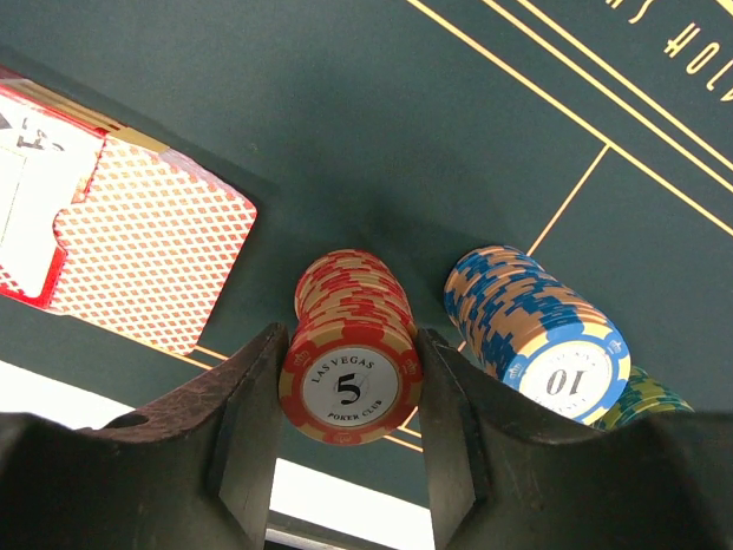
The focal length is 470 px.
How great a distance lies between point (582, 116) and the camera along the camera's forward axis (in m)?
0.171

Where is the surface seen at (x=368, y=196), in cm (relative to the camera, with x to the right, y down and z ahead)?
(0.1, -2.9, 17.3)

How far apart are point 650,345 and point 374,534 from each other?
0.171m

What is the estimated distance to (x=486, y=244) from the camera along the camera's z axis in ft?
0.613

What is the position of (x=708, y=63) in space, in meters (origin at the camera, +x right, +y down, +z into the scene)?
(0.124, -0.077, 0.169)

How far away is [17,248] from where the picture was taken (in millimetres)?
145

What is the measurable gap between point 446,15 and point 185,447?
15.0cm

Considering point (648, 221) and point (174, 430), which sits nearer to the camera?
point (174, 430)

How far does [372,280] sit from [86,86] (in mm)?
112

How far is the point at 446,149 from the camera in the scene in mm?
170

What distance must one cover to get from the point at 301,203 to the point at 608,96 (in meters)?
0.119

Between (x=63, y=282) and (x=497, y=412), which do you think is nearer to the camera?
(x=497, y=412)

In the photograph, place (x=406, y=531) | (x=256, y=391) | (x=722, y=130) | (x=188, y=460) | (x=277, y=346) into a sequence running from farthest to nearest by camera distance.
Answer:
(x=406, y=531) → (x=722, y=130) → (x=277, y=346) → (x=256, y=391) → (x=188, y=460)

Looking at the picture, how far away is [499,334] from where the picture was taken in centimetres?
14.0

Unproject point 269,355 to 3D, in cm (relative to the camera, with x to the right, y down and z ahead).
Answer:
(-2.4, 2.0, 11.6)

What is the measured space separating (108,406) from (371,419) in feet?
0.432

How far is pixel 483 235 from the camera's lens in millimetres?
185

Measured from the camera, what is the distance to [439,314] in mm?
197

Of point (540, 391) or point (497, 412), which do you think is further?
point (540, 391)

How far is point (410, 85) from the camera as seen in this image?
160 mm

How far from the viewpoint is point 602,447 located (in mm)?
42

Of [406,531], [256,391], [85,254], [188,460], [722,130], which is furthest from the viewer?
[406,531]

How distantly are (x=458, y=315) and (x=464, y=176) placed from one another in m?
0.052
